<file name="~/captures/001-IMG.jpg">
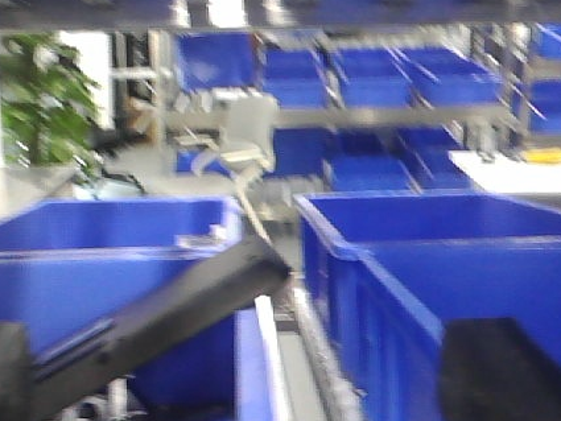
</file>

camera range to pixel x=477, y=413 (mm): 108
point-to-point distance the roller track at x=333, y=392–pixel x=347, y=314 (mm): 95
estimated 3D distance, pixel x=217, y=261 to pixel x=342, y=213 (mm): 491
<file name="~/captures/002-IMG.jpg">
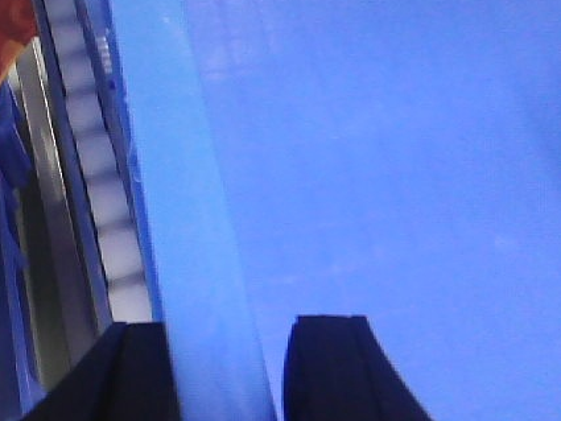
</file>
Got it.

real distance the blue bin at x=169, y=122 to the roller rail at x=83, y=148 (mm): 309
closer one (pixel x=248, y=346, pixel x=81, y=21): pixel x=248, y=346
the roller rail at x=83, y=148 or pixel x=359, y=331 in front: pixel x=359, y=331
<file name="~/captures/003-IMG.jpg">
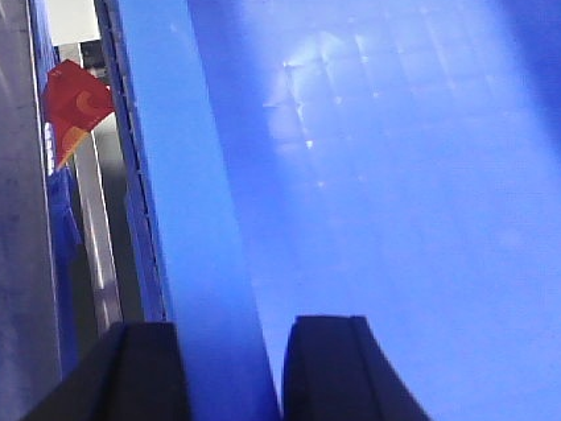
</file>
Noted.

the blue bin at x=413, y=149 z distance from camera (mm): 315
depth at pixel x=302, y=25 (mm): 329
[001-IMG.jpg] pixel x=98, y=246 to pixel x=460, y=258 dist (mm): 593
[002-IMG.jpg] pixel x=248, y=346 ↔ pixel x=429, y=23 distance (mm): 258
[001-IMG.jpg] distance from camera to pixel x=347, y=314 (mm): 765
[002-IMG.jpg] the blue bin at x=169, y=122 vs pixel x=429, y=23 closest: blue bin at x=169, y=122
